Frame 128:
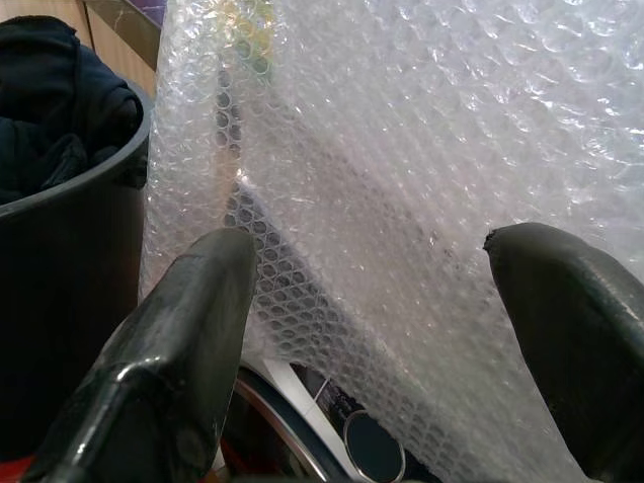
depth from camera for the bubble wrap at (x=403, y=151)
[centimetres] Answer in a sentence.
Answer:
From the viewpoint of this photo, the bubble wrap at (x=403, y=151) is 14.2 centimetres away.
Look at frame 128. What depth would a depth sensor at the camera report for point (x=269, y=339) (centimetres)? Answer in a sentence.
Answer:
Point (x=269, y=339) appears at a camera distance of 26.3 centimetres.
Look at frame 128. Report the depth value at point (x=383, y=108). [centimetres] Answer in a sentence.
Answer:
The distance from the camera to point (x=383, y=108) comes out to 14.4 centimetres.
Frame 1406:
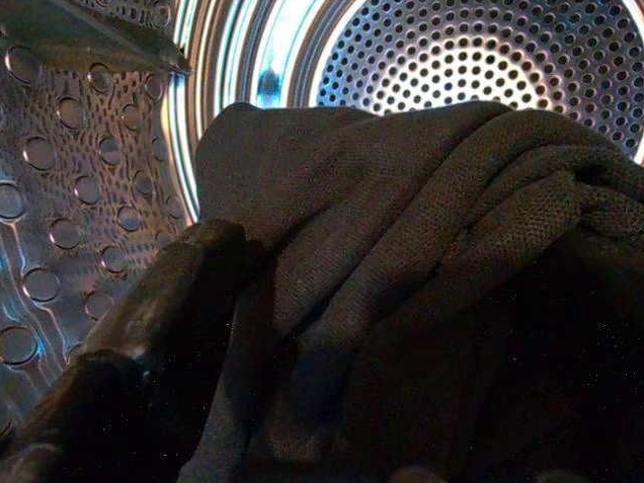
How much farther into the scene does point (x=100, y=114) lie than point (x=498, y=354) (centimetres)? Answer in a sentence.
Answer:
Point (x=100, y=114) sits deeper in the scene than point (x=498, y=354), by 23.0 centimetres.
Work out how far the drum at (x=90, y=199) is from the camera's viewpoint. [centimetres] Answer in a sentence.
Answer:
The drum at (x=90, y=199) has a depth from the camera of 29.8 centimetres.
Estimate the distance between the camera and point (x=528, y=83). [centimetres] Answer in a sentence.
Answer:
The z-distance from the camera to point (x=528, y=83) is 38.8 centimetres.
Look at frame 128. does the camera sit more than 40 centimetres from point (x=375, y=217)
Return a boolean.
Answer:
false
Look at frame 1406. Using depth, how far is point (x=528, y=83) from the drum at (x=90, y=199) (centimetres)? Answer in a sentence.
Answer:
From point (x=528, y=83) to the drum at (x=90, y=199) it is 39.7 centimetres.
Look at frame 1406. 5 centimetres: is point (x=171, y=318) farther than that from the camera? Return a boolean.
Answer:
true
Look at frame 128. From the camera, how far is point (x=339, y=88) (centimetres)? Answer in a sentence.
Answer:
Point (x=339, y=88) sits 15.9 centimetres from the camera.
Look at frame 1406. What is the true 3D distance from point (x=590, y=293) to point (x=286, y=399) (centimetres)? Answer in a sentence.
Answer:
Point (x=286, y=399) lies at a distance from point (x=590, y=293) of about 6.5 centimetres.
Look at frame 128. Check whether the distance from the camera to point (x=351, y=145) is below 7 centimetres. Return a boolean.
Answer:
false
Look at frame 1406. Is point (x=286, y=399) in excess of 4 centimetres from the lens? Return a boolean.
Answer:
true
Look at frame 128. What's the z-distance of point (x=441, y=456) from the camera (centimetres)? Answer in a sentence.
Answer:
Point (x=441, y=456) sits 19.2 centimetres from the camera.
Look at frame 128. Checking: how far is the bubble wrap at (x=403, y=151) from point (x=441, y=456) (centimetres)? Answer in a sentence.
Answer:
Measured point to point, the bubble wrap at (x=403, y=151) and point (x=441, y=456) are 14.4 centimetres apart.
